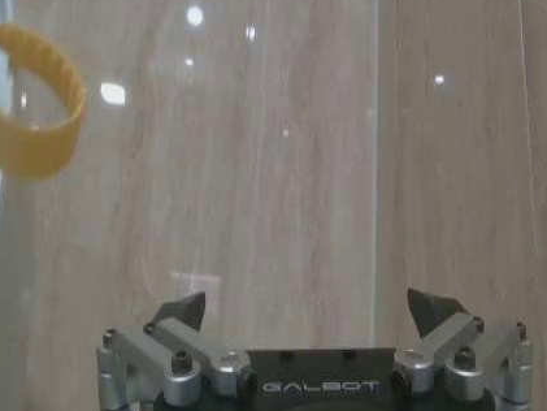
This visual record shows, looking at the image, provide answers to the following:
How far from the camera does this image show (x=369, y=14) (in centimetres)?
67.4

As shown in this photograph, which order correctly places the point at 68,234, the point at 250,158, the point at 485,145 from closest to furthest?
the point at 485,145 → the point at 68,234 → the point at 250,158

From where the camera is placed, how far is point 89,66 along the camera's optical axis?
0.54 metres

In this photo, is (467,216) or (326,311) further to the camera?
(326,311)

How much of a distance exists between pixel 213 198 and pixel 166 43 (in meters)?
0.17

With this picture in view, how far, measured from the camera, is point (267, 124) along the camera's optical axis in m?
0.58

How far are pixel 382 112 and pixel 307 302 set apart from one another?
0.24 m

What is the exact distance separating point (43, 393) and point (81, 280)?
0.09 m

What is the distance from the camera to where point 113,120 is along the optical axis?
532mm

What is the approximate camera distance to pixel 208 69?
22.80 inches

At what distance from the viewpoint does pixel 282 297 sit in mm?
546

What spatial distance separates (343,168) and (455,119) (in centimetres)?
17.7

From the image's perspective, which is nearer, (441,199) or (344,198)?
(441,199)

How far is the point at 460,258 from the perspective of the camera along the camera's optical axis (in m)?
0.43

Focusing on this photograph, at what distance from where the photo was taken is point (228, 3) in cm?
61.0

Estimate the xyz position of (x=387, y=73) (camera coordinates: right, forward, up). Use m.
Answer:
(0.173, 0.622, 0.149)

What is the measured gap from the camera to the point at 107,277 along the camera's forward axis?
19.77 inches

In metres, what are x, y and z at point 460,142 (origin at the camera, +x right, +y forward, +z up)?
(0.205, 0.450, 0.052)

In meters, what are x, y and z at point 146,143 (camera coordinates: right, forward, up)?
(-0.158, 0.538, 0.059)

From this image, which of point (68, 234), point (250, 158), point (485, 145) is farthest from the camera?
point (250, 158)

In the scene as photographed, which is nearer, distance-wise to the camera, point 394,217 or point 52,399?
point 52,399

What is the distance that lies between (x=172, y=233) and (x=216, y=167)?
0.09m

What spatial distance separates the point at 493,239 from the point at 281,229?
0.26 meters
